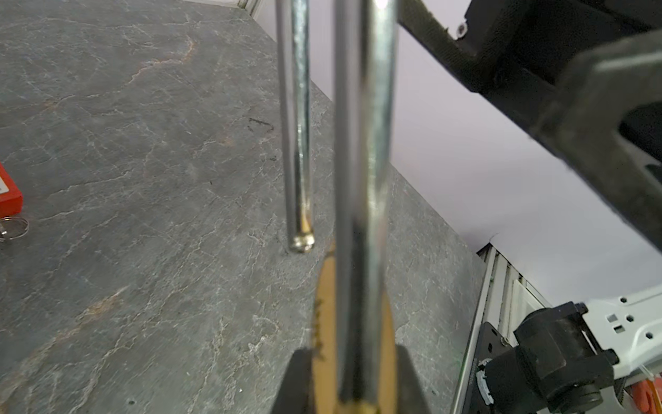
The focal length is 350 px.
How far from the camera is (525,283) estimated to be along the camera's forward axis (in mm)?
703

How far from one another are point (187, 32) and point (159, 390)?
0.498m

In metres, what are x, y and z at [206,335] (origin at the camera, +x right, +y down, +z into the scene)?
(-0.103, 0.098, 0.313)

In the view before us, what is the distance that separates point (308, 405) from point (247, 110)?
0.510m

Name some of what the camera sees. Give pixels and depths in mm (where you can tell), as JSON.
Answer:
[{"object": "long silver shackle", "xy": [363, 76]}, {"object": "key", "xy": [2, 227], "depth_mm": 262}]

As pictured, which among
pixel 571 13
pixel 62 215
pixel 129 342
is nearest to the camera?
pixel 571 13

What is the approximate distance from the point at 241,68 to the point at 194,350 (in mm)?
441

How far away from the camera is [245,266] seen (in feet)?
1.222

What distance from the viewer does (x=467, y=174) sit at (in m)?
0.695

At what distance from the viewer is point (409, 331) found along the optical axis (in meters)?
0.449

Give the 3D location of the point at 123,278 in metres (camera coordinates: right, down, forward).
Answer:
(-0.168, 0.053, 0.302)

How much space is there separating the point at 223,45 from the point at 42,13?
25.2 cm

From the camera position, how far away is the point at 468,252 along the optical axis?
0.646m

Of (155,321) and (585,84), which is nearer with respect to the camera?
(585,84)

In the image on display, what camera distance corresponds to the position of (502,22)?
0.136m

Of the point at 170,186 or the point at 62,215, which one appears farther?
the point at 170,186

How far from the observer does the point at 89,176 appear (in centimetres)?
33.5

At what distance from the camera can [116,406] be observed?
10.06 inches
